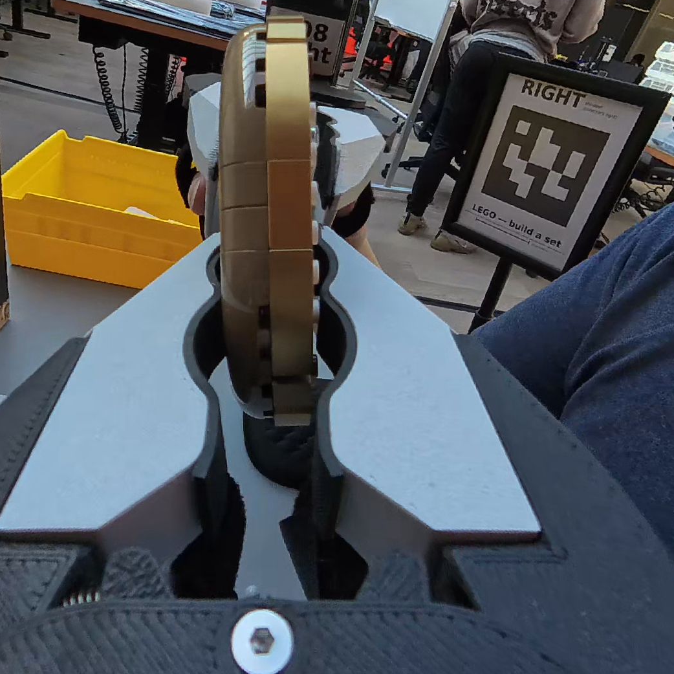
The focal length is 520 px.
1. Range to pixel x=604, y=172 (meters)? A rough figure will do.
It's 0.79 m away.
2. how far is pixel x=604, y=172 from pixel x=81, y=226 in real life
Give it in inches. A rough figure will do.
~29 in
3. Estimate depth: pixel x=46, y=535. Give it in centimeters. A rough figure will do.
Approximately 6 cm.
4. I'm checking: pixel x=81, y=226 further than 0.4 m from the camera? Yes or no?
Yes.
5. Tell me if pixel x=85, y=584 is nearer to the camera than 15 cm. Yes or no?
Yes.
